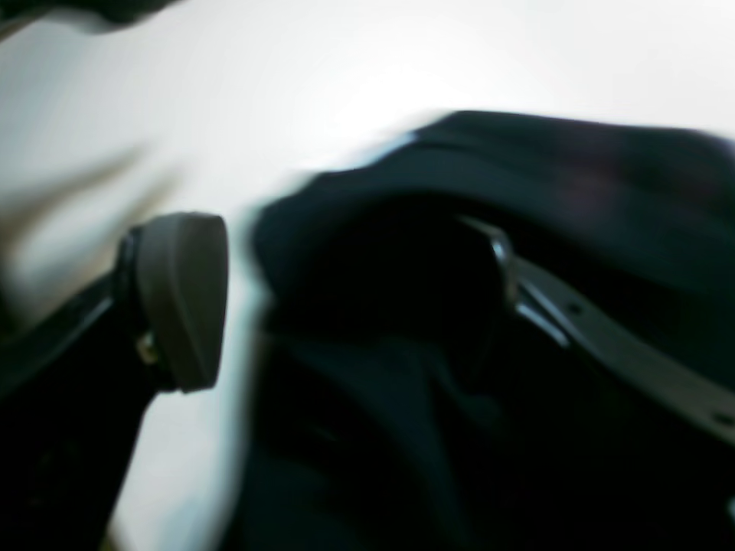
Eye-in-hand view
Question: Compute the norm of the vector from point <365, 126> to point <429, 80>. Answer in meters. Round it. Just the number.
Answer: 0.06

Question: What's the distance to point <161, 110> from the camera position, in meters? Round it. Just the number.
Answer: 0.30

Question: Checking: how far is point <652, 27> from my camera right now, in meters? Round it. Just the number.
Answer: 0.29

